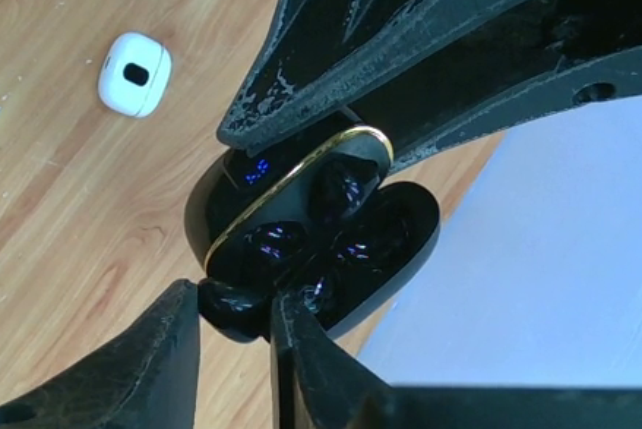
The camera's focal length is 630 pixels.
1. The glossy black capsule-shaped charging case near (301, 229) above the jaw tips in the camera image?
yes
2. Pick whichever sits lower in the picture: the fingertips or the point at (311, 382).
the point at (311, 382)
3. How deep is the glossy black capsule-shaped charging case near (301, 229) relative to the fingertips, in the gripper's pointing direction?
0.5 inches
